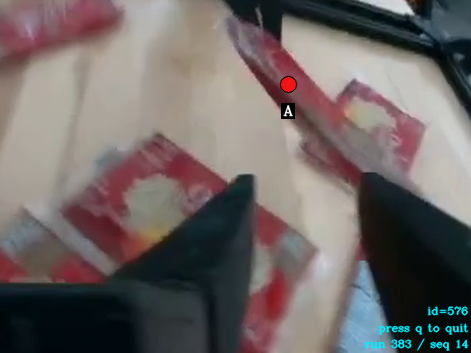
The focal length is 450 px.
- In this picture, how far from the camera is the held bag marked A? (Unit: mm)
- 168 millimetres.
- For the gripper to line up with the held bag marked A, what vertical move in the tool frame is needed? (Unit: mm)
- Up 7 millimetres.
